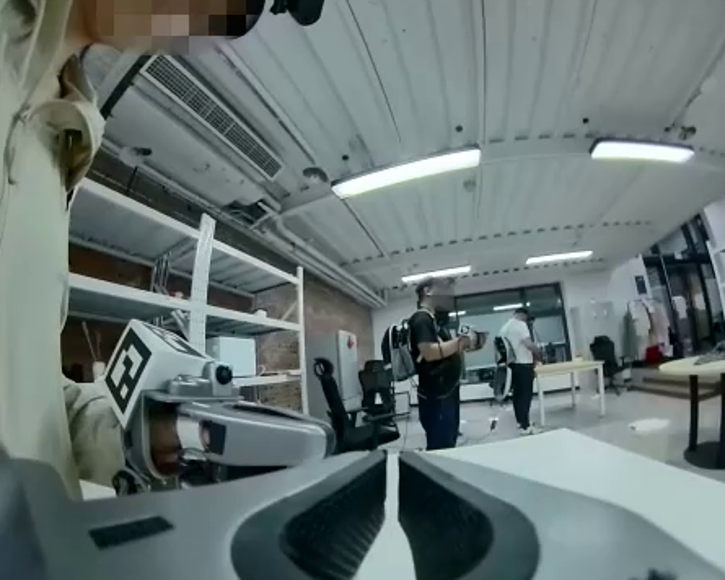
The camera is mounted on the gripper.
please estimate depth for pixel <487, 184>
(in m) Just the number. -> 2.45
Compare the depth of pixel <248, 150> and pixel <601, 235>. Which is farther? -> pixel <601, 235>
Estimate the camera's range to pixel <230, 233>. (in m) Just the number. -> 2.37
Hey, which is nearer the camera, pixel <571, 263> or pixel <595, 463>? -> pixel <595, 463>
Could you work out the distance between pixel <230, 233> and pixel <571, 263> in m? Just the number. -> 5.80
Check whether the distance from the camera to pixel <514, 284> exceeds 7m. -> No
